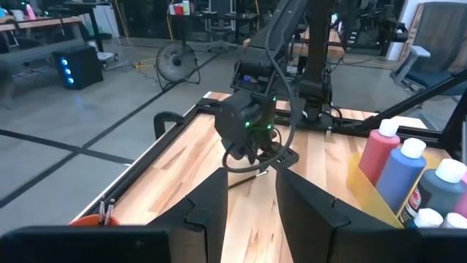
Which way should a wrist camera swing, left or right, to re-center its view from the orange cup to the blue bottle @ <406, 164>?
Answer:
right
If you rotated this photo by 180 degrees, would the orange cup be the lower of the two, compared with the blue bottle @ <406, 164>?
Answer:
no
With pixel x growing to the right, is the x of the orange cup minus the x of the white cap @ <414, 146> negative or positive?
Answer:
negative
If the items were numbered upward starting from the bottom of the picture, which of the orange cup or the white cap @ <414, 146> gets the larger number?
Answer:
the white cap
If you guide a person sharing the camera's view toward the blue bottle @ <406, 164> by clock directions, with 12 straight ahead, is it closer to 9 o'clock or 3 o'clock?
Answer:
3 o'clock
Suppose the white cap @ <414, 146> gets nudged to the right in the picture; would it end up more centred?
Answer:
no
